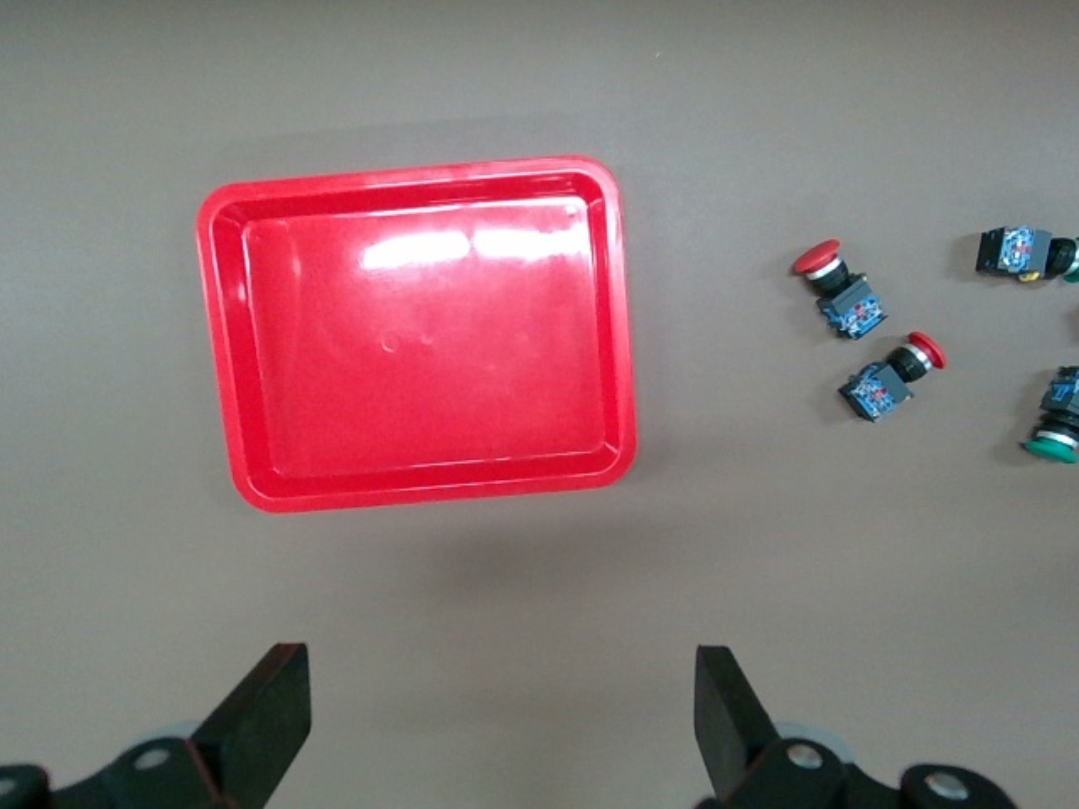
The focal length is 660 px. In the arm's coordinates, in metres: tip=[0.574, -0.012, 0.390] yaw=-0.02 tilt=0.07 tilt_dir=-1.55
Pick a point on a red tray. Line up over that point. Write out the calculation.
Red tray: at (422, 324)
Where the gripper would land: (531, 412)
Gap right in the picture: about -0.090 m
Gap up in the picture: about 0.076 m
Picture right, in the arm's axes = (cos(yaw), sin(yaw)) = (cos(-0.02), sin(-0.02)) = (1.000, -0.020)
Picture up, in the arm's axes = (-sin(yaw), cos(yaw)) = (0.020, 1.000)
Move = gap right * picture right + gap up * picture up = -0.090 * (1.000, -0.020) + 0.076 * (0.020, 1.000) = (-0.088, 0.078) m
Goal = tip + move = (0.574, -0.012) + (-0.088, 0.078) = (0.486, 0.066) m
Distance to move = sqrt((-0.088)^2 + 0.078^2) = 0.118 m
Lined up before moving (within 0.02 m)? 0.118 >= 0.02, so no
